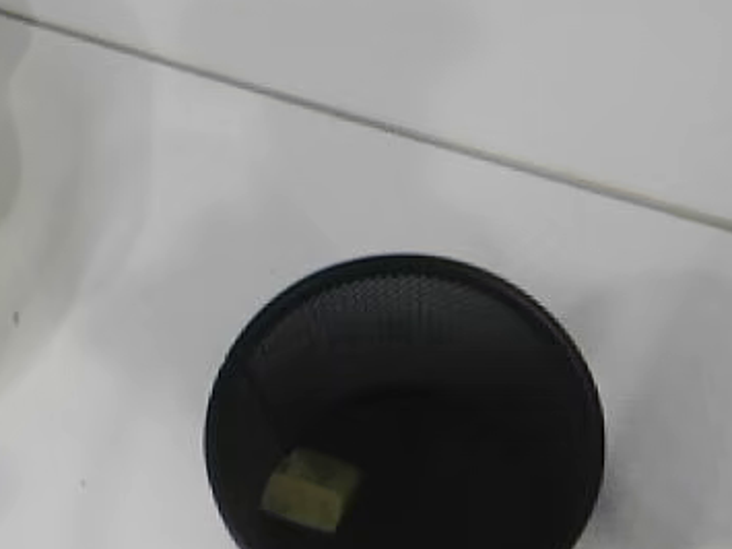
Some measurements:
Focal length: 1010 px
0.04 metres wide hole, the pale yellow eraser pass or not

Yes.

